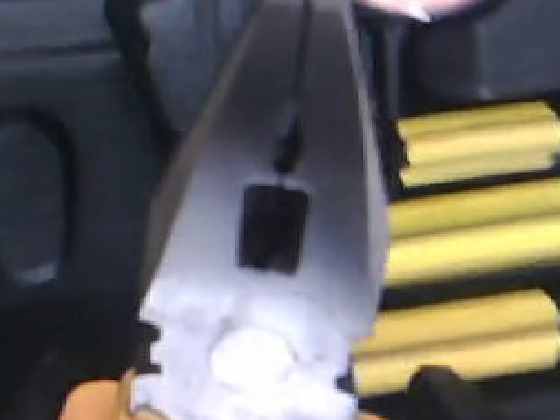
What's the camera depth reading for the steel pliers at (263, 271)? 0.097 metres
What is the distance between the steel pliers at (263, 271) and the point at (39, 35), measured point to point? 0.115 metres
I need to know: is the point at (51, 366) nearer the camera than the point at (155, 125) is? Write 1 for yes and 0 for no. 1
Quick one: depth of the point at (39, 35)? 0.191 metres
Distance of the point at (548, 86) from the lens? 0.217 metres
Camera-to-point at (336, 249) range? 0.098 metres
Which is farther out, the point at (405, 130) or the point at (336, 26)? the point at (405, 130)
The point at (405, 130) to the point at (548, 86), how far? 0.035 metres
